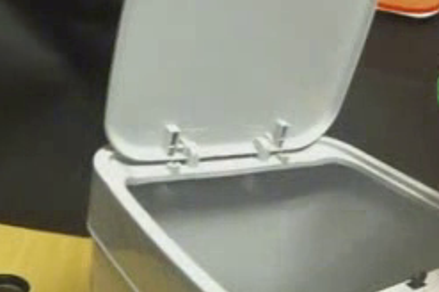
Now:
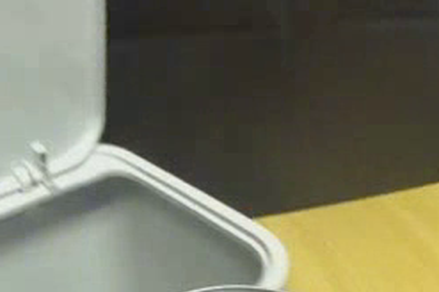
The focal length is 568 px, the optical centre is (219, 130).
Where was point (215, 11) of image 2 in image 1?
[410, 56]
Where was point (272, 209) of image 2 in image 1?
hidden
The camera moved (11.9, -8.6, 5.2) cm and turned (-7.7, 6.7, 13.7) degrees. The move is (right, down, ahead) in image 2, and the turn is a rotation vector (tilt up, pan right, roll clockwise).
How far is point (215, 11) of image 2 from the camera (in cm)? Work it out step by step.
In image 1: (410, 56)
Lens distortion: too large to triangulate
Depth by eye ≈ 59.4 cm
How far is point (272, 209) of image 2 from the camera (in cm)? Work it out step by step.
In image 1: hidden, so can't triangulate
Depth by eye ≈ 79.9 cm
